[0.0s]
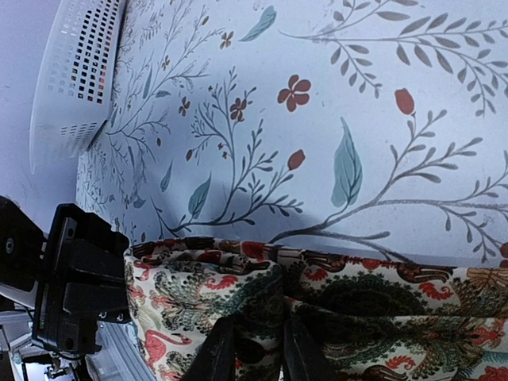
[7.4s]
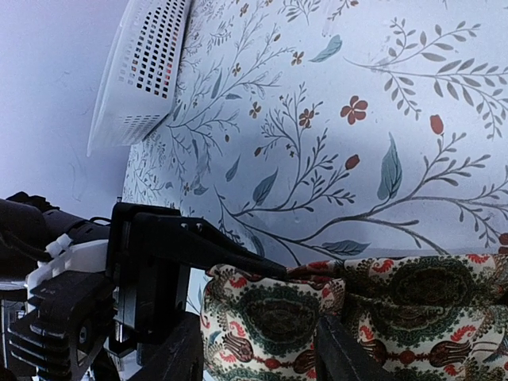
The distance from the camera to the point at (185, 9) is 38.4 centimeters.
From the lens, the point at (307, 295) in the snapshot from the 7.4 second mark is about 10.0 centimeters away.
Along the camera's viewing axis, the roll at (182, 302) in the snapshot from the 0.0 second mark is 9.2 centimeters out.
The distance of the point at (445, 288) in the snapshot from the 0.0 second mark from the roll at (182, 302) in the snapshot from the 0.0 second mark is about 8.9 centimeters.
